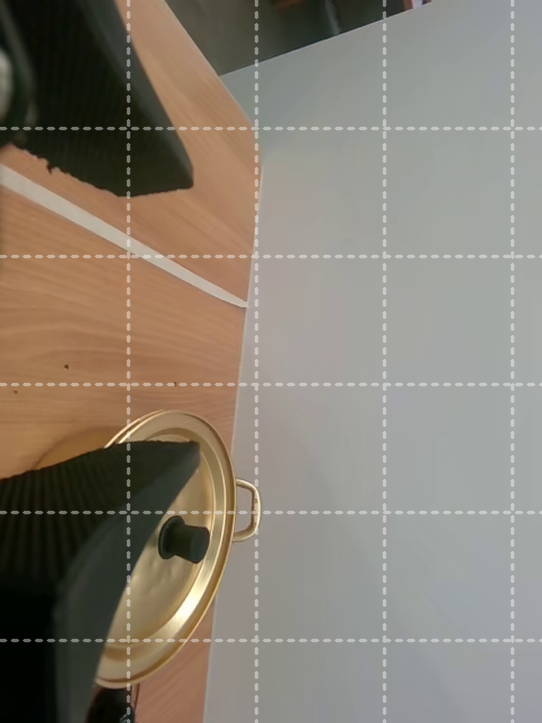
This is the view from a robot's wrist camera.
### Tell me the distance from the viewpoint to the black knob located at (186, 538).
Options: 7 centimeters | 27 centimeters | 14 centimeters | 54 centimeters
27 centimeters

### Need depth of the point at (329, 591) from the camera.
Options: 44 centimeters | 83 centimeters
44 centimeters

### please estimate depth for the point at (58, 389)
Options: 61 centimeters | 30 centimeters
30 centimeters

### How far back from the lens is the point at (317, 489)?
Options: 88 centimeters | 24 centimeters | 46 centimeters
46 centimeters

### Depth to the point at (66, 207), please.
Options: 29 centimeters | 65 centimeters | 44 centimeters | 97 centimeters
29 centimeters

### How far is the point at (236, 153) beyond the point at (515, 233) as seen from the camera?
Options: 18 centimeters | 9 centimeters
9 centimeters

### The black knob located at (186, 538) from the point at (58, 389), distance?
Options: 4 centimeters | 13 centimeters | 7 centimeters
13 centimeters

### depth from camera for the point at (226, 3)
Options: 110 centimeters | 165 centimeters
165 centimeters

